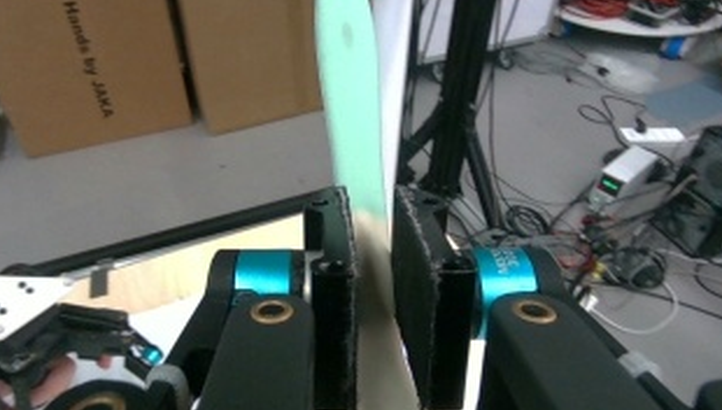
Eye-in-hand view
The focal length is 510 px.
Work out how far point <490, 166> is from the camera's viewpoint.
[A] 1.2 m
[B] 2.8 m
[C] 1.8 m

[C] 1.8 m

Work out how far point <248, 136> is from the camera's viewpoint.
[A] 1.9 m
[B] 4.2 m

[A] 1.9 m

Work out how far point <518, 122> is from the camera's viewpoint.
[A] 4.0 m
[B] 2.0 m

[B] 2.0 m

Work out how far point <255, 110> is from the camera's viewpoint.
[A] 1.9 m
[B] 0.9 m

[A] 1.9 m

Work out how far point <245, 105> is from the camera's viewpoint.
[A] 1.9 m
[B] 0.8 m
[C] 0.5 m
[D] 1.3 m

[A] 1.9 m

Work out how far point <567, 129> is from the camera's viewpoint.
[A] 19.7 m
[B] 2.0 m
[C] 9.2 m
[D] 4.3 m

[B] 2.0 m

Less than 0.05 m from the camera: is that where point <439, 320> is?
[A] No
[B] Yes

[A] No

